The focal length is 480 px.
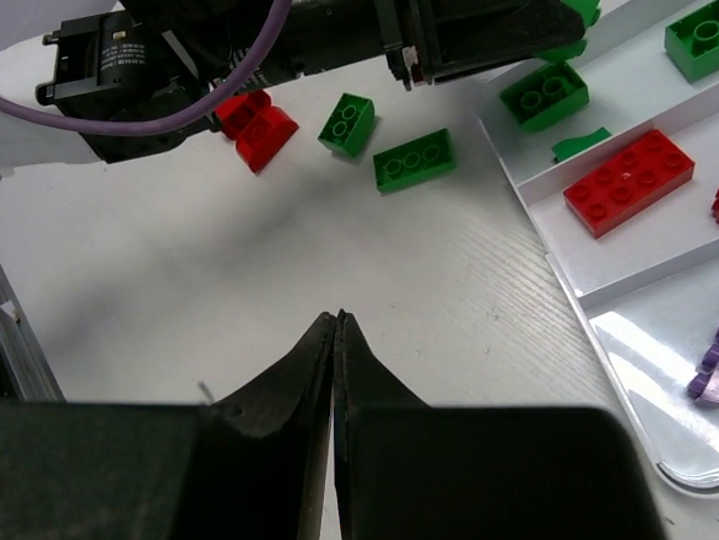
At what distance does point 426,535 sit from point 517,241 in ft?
1.043

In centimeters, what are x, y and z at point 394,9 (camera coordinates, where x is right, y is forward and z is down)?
(1.8, 23.9, -13.1)

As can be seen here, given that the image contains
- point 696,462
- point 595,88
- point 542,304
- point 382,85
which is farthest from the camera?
point 382,85

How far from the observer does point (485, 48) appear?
247 millimetres

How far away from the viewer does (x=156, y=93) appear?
26.9 centimetres

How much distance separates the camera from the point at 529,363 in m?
0.301

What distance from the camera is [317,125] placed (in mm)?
450

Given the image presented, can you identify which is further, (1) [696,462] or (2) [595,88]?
(2) [595,88]

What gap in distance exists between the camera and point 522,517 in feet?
0.098

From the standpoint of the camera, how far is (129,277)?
0.522m

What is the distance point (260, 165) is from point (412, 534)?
461mm

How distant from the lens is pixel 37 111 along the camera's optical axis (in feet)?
0.862

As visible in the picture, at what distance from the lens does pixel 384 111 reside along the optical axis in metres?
0.416

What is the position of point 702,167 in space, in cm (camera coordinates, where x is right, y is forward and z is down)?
(20.4, 28.3, -6.1)

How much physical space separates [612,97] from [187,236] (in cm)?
39.8

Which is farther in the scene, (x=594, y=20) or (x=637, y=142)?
(x=637, y=142)

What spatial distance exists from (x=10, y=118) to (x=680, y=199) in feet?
1.286
